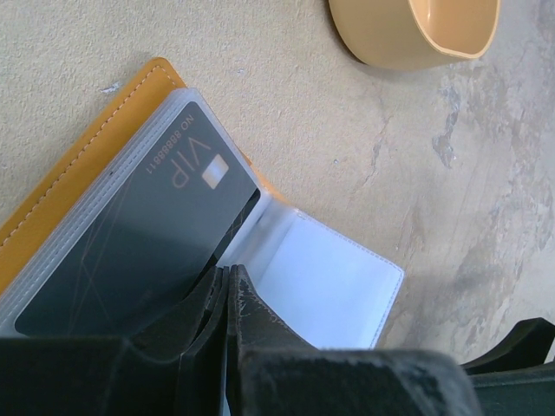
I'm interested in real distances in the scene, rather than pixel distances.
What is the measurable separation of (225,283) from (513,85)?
0.358m

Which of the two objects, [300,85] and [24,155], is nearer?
[24,155]

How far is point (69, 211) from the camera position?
0.362ft

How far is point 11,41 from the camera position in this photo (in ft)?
0.333

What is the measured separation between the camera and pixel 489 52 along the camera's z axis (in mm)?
317

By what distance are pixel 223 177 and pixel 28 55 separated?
0.237 ft

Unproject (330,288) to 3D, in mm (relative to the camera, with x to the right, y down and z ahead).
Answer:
(22, 33, 157)

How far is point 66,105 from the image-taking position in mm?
112

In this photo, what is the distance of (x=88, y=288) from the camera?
0.108 meters

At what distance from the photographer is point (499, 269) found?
0.362 metres

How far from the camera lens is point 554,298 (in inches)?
19.49

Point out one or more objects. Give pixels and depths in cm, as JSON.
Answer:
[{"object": "dark credit card", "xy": [152, 234], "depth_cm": 12.1}]

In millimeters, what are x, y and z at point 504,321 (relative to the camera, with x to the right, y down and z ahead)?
(223, 113, 383)

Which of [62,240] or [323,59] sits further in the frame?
[323,59]

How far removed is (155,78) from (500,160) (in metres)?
0.325

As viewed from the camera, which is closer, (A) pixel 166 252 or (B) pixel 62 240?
(B) pixel 62 240

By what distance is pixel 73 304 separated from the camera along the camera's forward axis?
105 mm

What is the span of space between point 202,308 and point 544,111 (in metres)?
0.458
